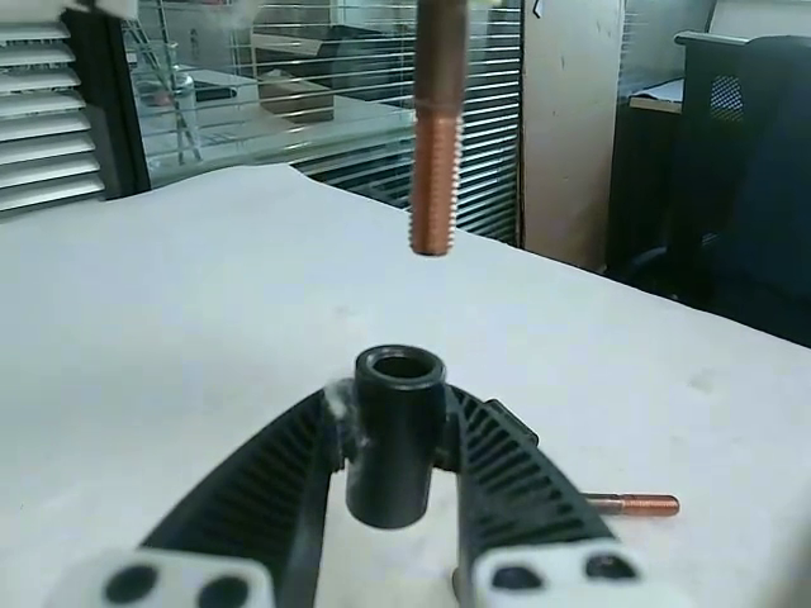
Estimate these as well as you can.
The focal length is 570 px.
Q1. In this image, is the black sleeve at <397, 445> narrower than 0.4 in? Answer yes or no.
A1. No

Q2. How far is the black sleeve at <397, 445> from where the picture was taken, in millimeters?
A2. Around 115 mm

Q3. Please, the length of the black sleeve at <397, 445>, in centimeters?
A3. Around 4.0 cm

